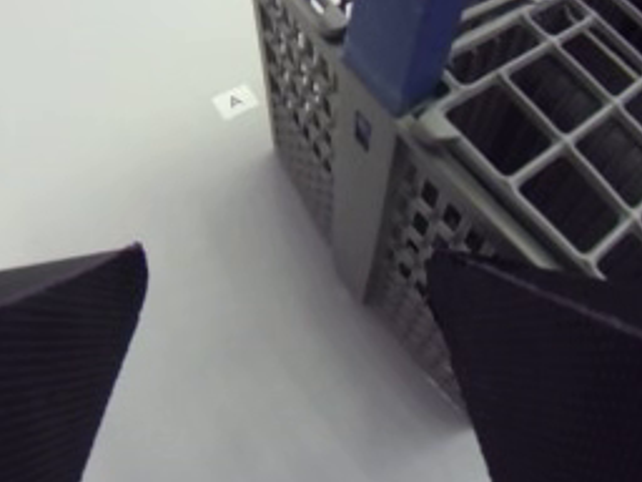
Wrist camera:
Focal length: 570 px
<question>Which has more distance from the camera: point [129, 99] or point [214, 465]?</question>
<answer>Point [129, 99]</answer>
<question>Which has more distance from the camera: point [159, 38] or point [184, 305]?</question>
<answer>Point [159, 38]</answer>
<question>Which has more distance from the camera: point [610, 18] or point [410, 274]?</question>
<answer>Point [410, 274]</answer>
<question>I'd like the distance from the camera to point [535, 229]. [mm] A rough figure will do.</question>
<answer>98mm</answer>
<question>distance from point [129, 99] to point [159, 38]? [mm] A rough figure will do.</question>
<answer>40mm</answer>
